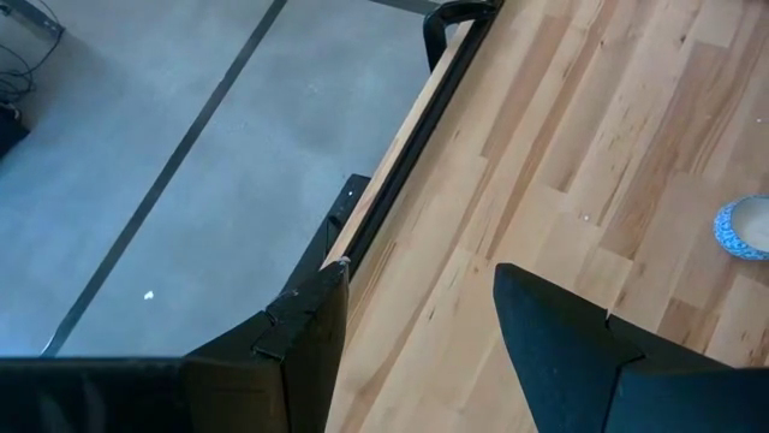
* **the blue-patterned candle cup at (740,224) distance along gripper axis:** 26 cm.
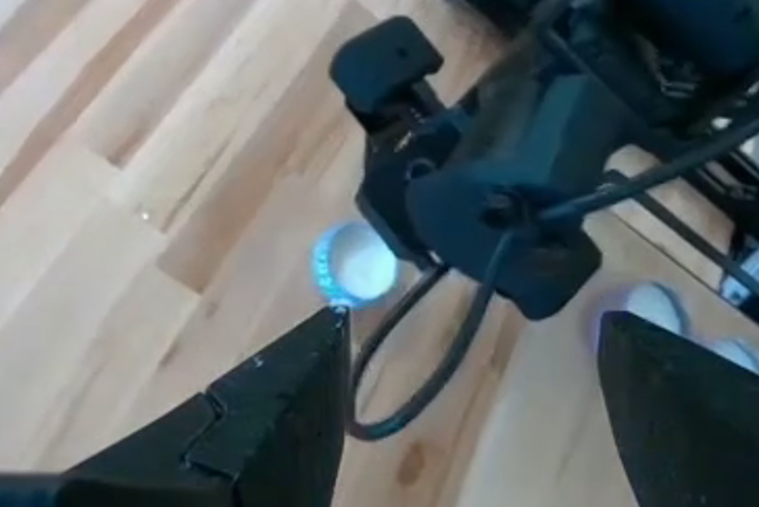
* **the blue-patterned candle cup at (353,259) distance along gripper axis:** 37 cm.
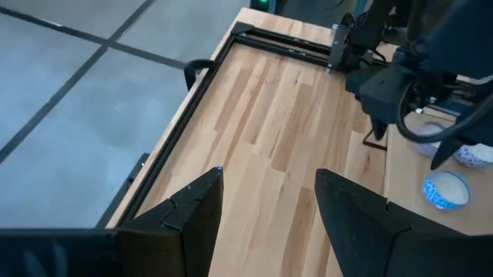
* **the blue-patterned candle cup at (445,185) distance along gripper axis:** 25 cm.
